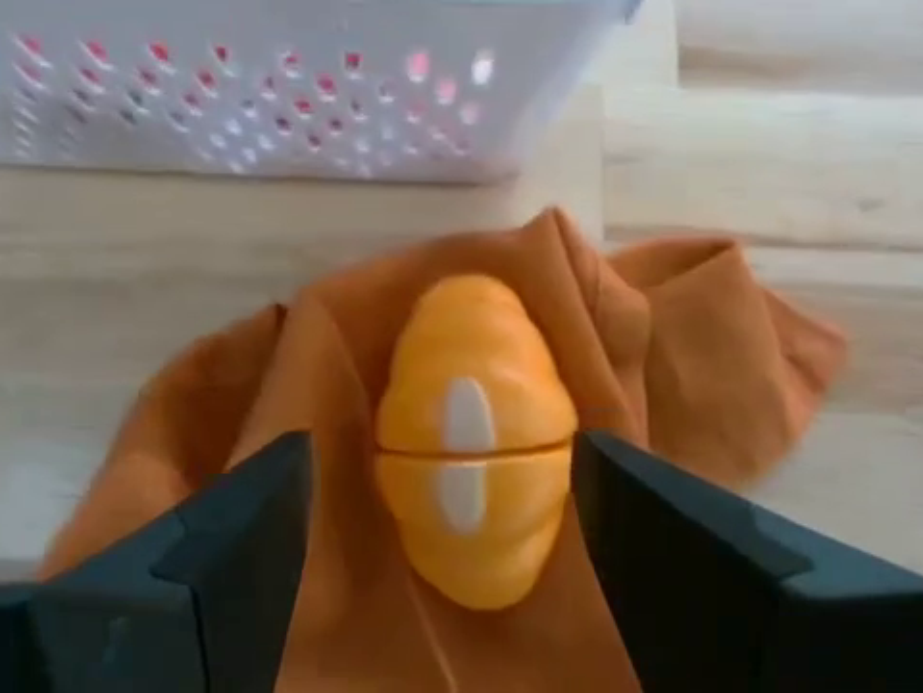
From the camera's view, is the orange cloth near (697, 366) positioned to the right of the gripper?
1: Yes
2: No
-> 1
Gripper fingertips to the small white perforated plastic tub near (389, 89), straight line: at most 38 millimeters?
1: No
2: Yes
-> 1
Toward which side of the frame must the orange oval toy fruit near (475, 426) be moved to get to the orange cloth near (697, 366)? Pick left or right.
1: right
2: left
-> 1
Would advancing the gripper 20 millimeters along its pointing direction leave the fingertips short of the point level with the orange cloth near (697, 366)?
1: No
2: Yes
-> 2
